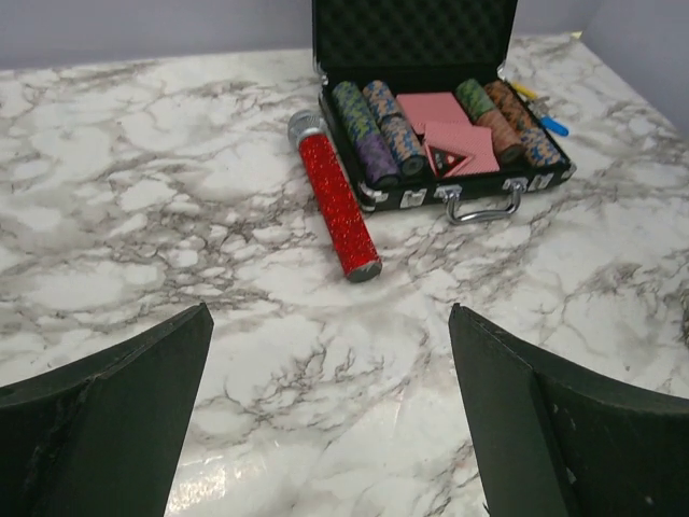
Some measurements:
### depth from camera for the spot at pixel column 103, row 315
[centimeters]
38.0 centimeters or so.

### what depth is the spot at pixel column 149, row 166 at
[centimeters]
It's 48.5 centimeters away.

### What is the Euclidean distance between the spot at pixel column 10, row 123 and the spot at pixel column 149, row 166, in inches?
Roughly 6.8 inches in a straight line.

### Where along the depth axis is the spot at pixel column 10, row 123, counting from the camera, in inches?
I'd estimate 19.2 inches.

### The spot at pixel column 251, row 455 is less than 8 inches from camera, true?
No

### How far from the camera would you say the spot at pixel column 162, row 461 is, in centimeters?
Maybe 11.1 centimeters.

